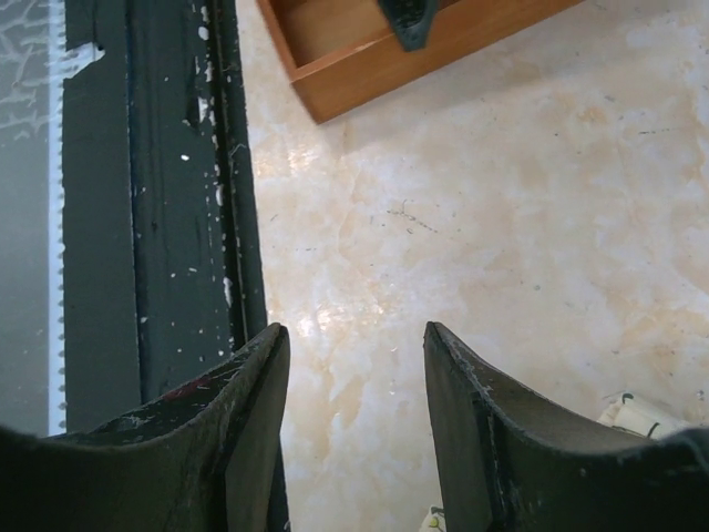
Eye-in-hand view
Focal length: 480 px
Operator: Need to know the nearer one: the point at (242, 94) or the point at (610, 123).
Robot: The point at (610, 123) is nearer.
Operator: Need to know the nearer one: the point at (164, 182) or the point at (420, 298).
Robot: The point at (420, 298) is nearer.
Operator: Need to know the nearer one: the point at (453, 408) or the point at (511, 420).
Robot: The point at (511, 420) is nearer.
